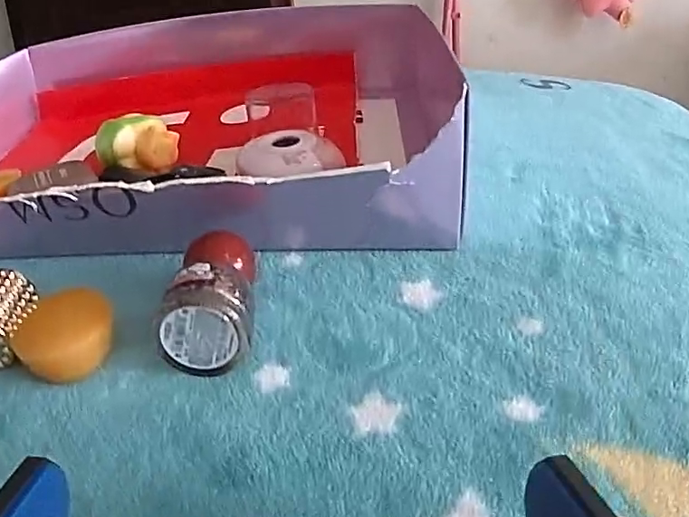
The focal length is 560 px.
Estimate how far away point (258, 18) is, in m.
0.363
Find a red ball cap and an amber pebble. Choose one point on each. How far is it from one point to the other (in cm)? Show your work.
Red ball cap: at (220, 248), depth ≈ 19.0 cm
Amber pebble: at (64, 338), depth ≈ 16.9 cm
Offset across the image ≈ 5.7 cm
Depth offset = 19.0 - 16.9 = 2.1 cm
Straight-line distance = √(offset across the image² + depth offset²) = √(5.7² + 2.1²) = 6.1 cm
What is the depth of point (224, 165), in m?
0.302
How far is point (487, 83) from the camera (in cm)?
40.6
